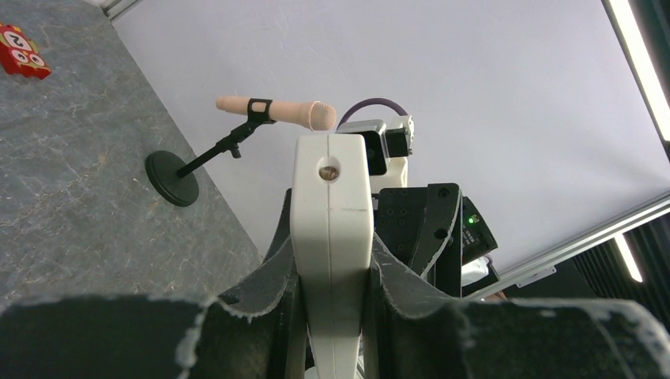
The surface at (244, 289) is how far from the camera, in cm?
~8.1cm

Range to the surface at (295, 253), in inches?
~3.4in

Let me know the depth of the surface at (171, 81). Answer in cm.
~80.4cm

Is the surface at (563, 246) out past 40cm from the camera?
yes

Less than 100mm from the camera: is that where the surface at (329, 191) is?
yes

